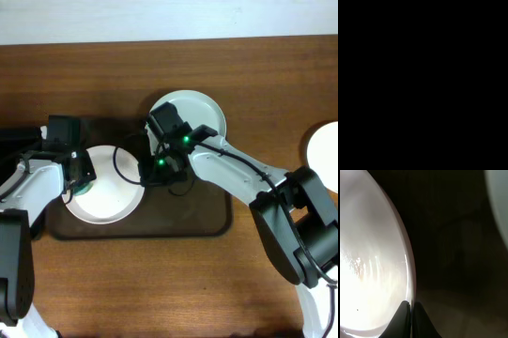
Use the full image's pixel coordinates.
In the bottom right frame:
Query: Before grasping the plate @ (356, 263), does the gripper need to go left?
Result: yep
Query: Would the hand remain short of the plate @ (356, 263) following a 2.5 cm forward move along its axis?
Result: yep
